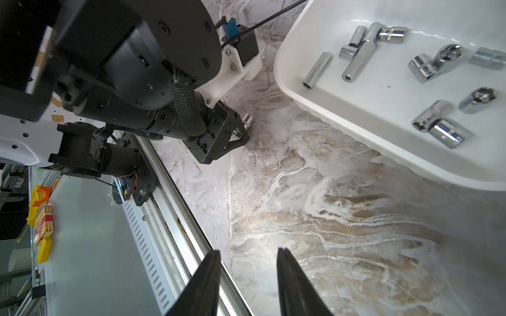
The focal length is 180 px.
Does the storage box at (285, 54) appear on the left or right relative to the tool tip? The answer is right.
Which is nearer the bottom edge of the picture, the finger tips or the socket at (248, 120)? The finger tips are nearer the bottom of the picture than the socket at (248, 120).
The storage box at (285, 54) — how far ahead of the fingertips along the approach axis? About 0.198 m.
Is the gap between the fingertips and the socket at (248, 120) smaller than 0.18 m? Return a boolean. false
